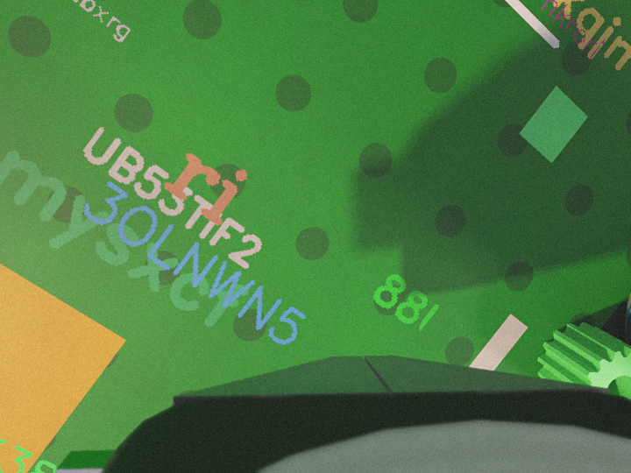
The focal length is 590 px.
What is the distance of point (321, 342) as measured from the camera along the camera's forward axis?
0.167 m

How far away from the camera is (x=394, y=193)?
0.532 ft

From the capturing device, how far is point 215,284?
15.8 centimetres

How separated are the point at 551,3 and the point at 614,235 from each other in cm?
7.0

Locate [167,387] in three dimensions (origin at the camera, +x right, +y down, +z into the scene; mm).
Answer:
(-40, 41, 162)

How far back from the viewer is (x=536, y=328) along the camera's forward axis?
18.0cm

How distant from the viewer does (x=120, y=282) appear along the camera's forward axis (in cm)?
15.3

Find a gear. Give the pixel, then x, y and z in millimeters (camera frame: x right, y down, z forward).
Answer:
(588, 359), at (76, 34, 165)

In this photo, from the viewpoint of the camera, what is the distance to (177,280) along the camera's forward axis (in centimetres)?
15.6

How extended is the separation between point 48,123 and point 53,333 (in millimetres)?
53

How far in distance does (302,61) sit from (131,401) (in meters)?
0.102

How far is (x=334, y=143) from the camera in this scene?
0.156 meters

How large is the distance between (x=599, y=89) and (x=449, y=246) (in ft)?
0.202

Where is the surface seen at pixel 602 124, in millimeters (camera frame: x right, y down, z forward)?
(82, -32, 170)

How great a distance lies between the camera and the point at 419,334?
173mm
